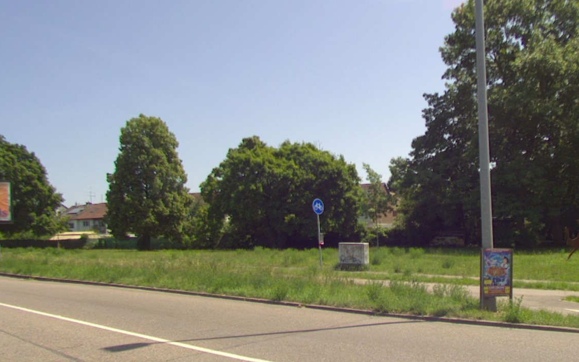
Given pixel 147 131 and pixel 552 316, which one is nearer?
pixel 552 316

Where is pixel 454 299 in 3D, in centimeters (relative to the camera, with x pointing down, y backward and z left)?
(253, -1077, -365)

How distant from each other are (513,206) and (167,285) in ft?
83.6

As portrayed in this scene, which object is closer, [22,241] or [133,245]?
[133,245]

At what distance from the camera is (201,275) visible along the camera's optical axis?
1657 cm

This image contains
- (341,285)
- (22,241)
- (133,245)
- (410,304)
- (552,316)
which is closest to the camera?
(552,316)

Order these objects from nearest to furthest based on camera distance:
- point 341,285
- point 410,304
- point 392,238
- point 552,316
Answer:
point 552,316, point 410,304, point 341,285, point 392,238

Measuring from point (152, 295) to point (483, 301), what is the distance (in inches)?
361

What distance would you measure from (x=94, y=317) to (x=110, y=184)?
4910 centimetres

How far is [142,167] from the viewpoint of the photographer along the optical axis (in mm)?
57659

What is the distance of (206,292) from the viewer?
1395 centimetres

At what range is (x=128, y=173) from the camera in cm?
5847

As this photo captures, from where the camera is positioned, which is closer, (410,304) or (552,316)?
(552,316)

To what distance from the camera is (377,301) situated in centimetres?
986

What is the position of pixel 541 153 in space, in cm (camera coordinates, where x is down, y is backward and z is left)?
(-245, -4239, -2183)

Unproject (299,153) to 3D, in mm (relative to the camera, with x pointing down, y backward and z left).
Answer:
(-2352, -46844, -1039)

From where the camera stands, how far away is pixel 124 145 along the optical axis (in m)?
58.7

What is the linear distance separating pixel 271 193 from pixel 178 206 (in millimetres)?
17985

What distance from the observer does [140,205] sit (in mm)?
57840

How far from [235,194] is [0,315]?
3324cm

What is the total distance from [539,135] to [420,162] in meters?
10.3

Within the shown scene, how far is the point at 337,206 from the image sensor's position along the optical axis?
45494 millimetres

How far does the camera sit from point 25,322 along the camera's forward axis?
10.2 m
